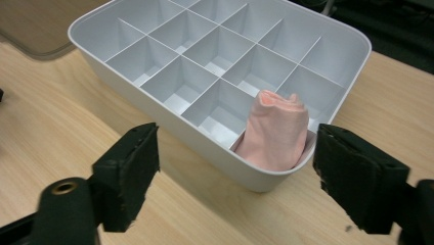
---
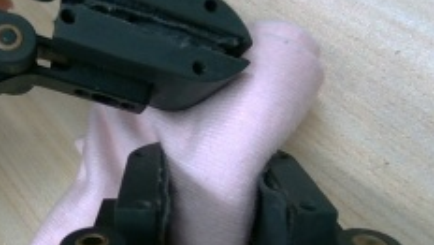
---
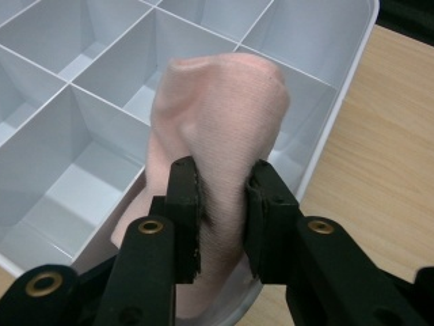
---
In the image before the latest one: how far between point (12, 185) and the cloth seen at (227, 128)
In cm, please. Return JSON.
{"value_cm": 9.3}

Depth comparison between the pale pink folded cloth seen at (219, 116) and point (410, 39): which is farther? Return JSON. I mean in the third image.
{"value": "point (410, 39)"}

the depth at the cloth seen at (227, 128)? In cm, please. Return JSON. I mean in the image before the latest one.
{"value_cm": 8.5}

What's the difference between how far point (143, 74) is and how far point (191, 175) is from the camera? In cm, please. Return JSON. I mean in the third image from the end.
{"value_cm": 7.4}

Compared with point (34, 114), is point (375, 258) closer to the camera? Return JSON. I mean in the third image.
{"value": false}

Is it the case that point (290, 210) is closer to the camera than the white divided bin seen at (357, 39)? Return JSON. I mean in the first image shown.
{"value": true}

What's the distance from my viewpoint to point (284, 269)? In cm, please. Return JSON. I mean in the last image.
{"value_cm": 7.8}

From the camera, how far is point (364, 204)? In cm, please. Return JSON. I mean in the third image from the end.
{"value_cm": 6.7}

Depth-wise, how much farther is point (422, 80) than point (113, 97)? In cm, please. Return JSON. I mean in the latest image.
{"value_cm": 8.3}

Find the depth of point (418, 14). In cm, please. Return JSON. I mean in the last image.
{"value_cm": 139.0}

